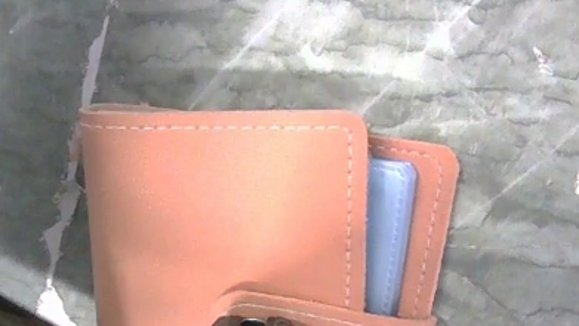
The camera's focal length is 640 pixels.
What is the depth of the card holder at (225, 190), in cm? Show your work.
Real size ≈ 8.3 cm
Opposite edges: (92, 255), (439, 266)
Apparent size = sqrt((439 - 92)^2 + (266 - 255)^2) = 347 px
Depth = focal length * real size / apparent size = 640 * 8.3 / 347 = 15.3 cm
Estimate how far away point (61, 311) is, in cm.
18.4
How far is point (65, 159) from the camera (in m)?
0.165
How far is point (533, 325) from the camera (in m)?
0.155
